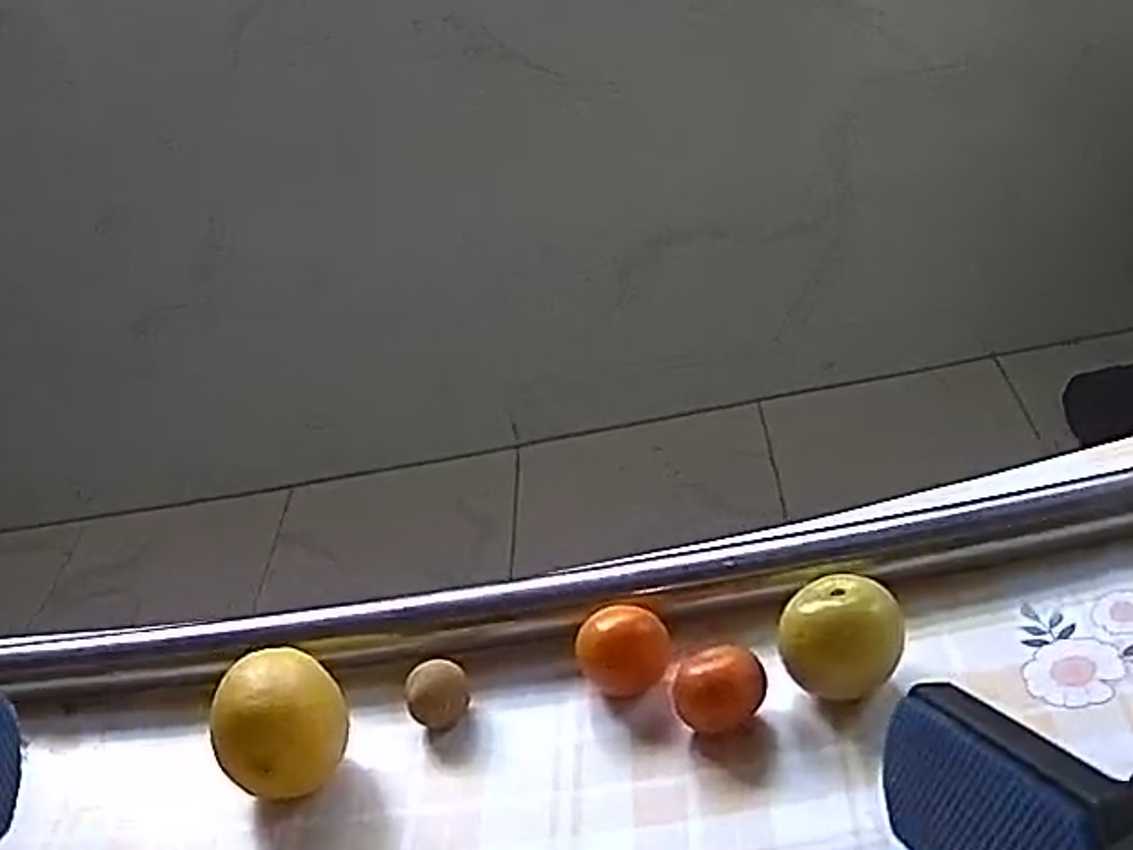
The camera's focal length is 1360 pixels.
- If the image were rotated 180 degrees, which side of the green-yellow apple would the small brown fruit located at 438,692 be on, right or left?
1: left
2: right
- 2
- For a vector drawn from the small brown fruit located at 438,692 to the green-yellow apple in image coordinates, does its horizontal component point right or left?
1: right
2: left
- 1
